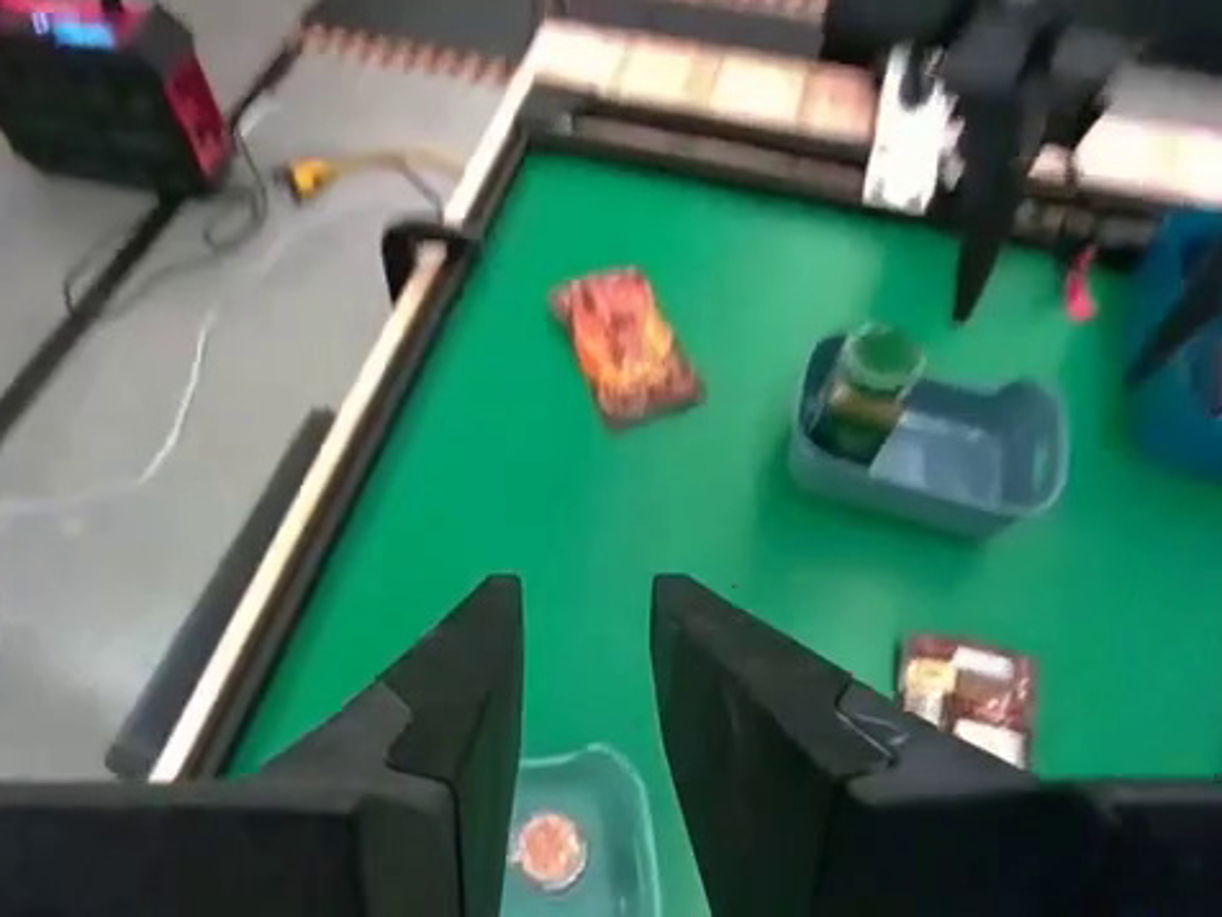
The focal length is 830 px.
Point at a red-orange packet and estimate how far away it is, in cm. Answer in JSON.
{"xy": [635, 366], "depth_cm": 59.7}
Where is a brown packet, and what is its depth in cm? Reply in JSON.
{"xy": [963, 676], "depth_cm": 46.4}
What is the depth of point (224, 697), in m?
0.488
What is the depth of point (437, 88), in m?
2.113
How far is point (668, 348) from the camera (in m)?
0.606
